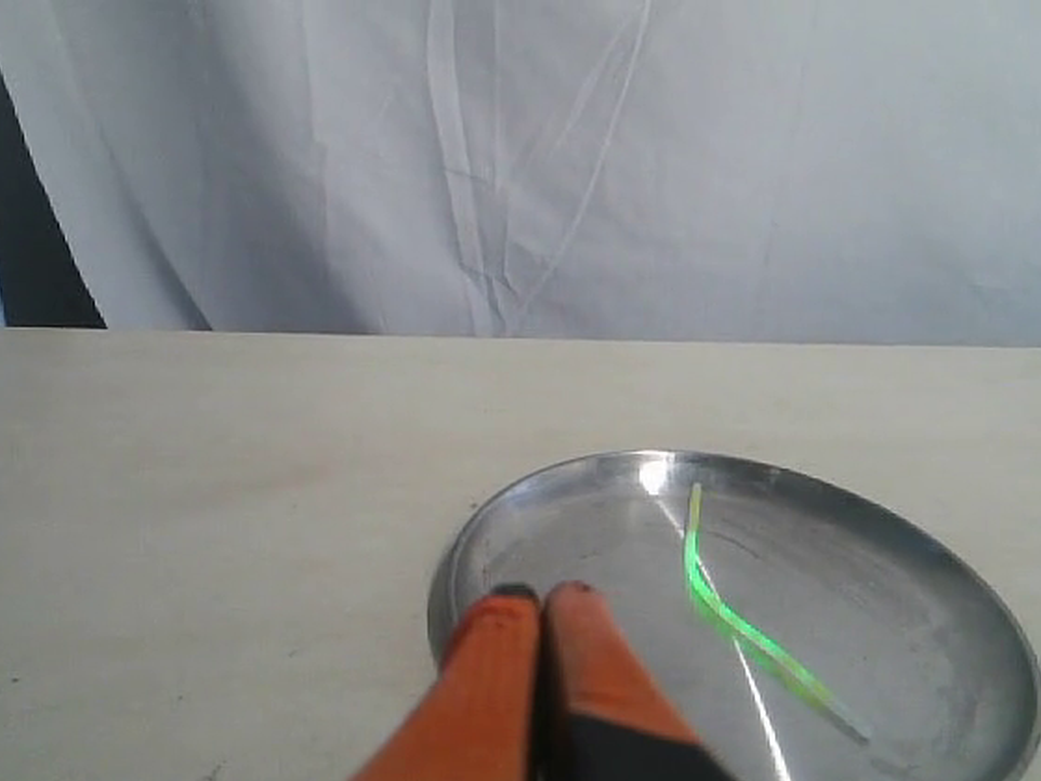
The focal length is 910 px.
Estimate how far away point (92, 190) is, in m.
0.753
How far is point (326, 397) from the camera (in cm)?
61.6
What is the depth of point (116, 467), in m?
0.515
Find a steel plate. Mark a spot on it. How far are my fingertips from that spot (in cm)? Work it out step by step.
Where the fingertips would meet: pixel (547, 648), depth ≈ 12.0 cm
Steel plate: pixel (917, 646), depth ≈ 43.9 cm
Ahead = object depth - fingertip depth = 43.9 - 12.0 = 31.9 cm
Right of the fingertips ≈ 18.0 cm
Down from the fingertips ≈ 8.3 cm
Total distance = √(ahead² + right² + down²) = √(31.9² + 18.0² + 8.3²) = 37.6 cm
